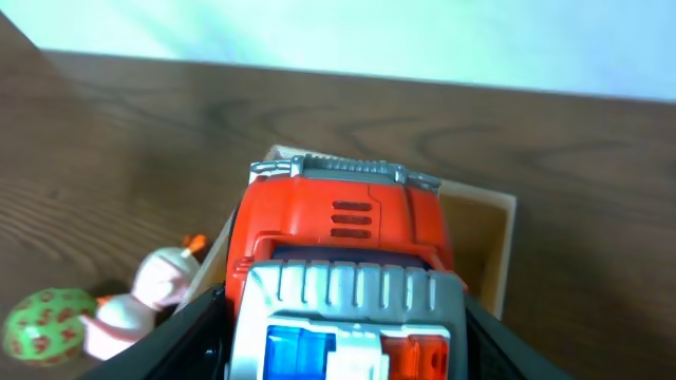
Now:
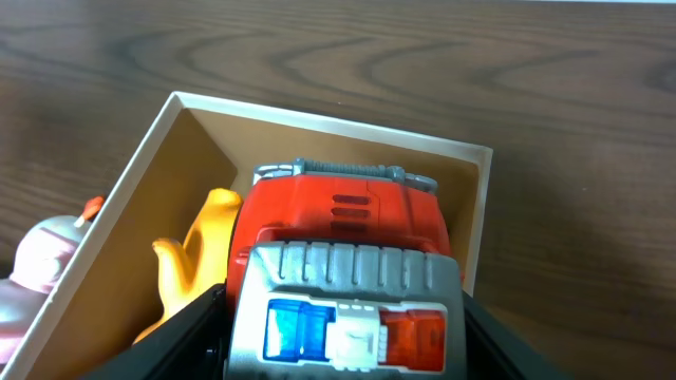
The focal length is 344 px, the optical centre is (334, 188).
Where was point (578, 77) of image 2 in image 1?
[610, 163]
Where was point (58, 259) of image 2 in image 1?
[171, 282]
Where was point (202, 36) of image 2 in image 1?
[282, 105]
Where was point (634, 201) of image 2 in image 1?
[664, 278]
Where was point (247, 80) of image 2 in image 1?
[319, 145]
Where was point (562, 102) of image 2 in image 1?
[595, 184]
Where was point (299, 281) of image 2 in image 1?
moved
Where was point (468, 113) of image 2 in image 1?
[510, 187]
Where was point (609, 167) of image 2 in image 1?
[640, 245]
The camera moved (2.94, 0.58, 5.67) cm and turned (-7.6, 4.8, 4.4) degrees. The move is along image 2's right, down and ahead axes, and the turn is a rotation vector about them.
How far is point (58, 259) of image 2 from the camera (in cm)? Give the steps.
In image 1: (171, 282)
Lens distortion: small
Without the rotation = (171, 282) rotated by (7.6, -4.8, -4.4) degrees = (146, 251)
Parallax in x = 146 - 58 = 88 px
Pixels from centre = 146 - 334 = -188 px
Depth = (focal length · move right - pixels from centre · move ahead) / parallax = (344 · 2.94 - (-188) · 5.67) / 88 = (1011.36 - (-1065.96)) / 88 = 2077.32 / 88 = 23.6 cm
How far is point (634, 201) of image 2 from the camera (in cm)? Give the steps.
In image 1: (664, 278)
Lens distortion: small
Without the rotation = (664, 278) rotated by (7.6, -4.8, -4.4) degrees = (611, 204)
Parallax in x = 611 - 634 = -23 px
Pixels from centre = 611 - 334 = 277 px
Depth = (focal length · move right - pixels from centre · move ahead) / parallax = (344 · 2.94 - 277 · 5.67) / (-23) = (1011.36 - 1570.59) / (-23) = -559.23 / (-23) = 24.3 cm
